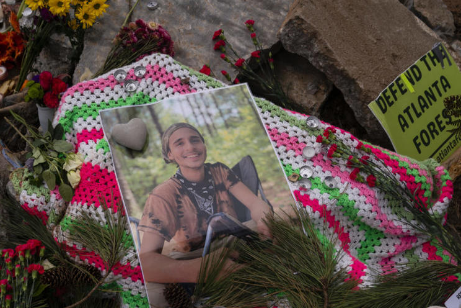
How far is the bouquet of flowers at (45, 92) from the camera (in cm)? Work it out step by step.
Endpoints: (26, 83), (60, 98)
True size ~ 16.2 cm
Apparent size = sqrt((60 - 26)**2 + (98 - 83)**2) = 37 px
Focal length ~ 490 px
Depth = focal length * true size / apparent size = 490 * 16.2 / 37 = 214.5 cm
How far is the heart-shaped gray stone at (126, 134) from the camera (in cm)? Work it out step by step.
Endpoints: (110, 134), (147, 134)
True size ~ 13.6 cm
Apparent size = 147 - 110 = 37 px
Depth = focal length * true size / apparent size = 490 * 13.6 / 37 = 180.1 cm
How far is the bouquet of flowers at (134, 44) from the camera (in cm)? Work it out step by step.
Endpoints: (94, 74), (174, 53)
True size ~ 37.1 cm
Apparent size = sqrt((174 - 94)**2 + (74 - 53)**2) = 83 px
Depth = focal length * true size / apparent size = 490 * 37.1 / 83 = 219.0 cm
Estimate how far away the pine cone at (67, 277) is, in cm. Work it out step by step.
Endpoints: (40, 277), (101, 273)
True size ~ 20.0 cm
Apparent size = sqrt((101 - 40)**2 + (277 - 273)**2) = 61 px
Depth = focal length * true size / apparent size = 490 * 20.0 / 61 = 160.7 cm
